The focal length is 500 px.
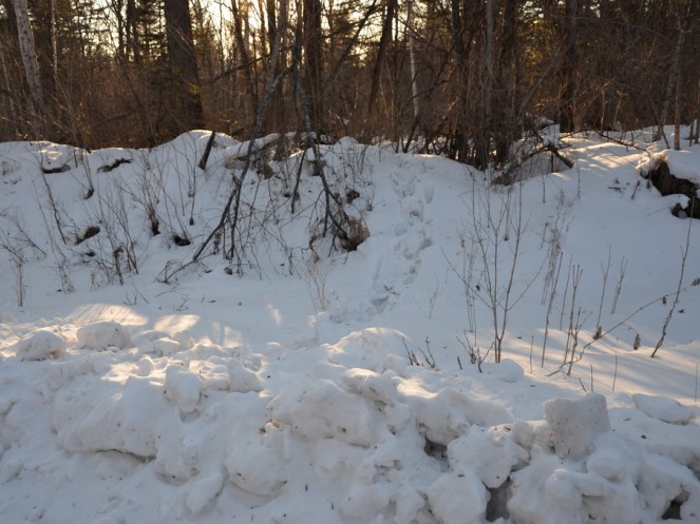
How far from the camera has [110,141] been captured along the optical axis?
9997mm

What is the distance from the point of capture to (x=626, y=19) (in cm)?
827

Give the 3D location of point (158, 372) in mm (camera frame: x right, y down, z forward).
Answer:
(-1160, 672, 2988)

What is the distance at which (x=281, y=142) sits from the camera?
24.7ft

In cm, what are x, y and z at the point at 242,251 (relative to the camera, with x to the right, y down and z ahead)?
(-134, -13, 615)

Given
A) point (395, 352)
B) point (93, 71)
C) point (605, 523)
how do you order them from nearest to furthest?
point (605, 523)
point (395, 352)
point (93, 71)

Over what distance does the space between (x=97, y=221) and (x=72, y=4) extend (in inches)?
498

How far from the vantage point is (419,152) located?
26.8 feet

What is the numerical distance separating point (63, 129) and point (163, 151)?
1.91 metres

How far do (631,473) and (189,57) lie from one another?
382 inches

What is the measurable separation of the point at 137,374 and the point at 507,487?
84.8 inches

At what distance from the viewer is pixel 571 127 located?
8723mm

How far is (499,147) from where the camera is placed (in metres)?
7.37

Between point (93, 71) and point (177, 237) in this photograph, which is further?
point (93, 71)

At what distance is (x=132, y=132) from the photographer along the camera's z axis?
9978 mm

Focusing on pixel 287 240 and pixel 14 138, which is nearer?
pixel 287 240

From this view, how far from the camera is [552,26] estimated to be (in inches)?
328

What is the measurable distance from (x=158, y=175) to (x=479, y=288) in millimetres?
5439

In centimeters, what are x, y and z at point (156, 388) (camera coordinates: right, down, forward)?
(-107, 70, 273)

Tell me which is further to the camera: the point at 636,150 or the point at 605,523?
the point at 636,150

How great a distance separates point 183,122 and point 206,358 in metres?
7.69

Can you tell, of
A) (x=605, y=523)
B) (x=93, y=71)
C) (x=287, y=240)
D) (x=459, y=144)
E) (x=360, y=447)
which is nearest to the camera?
(x=605, y=523)

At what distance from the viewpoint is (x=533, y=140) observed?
24.1 feet
